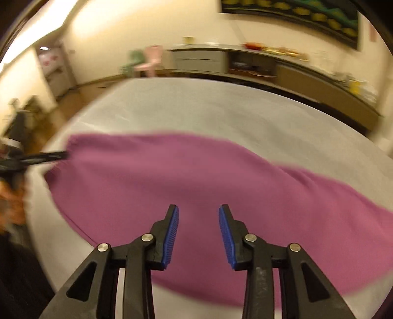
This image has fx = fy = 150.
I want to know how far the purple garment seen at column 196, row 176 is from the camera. 25.4cm
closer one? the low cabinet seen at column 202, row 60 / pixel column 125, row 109 pixel column 125, row 109
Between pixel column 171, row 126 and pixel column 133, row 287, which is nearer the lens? pixel column 133, row 287
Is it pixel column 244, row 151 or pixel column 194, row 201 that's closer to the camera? pixel column 194, row 201
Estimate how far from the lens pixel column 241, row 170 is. 25.6cm
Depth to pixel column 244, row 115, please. 39.0cm
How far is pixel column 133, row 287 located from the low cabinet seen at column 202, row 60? 170.1cm
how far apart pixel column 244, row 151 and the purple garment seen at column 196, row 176 10.2cm
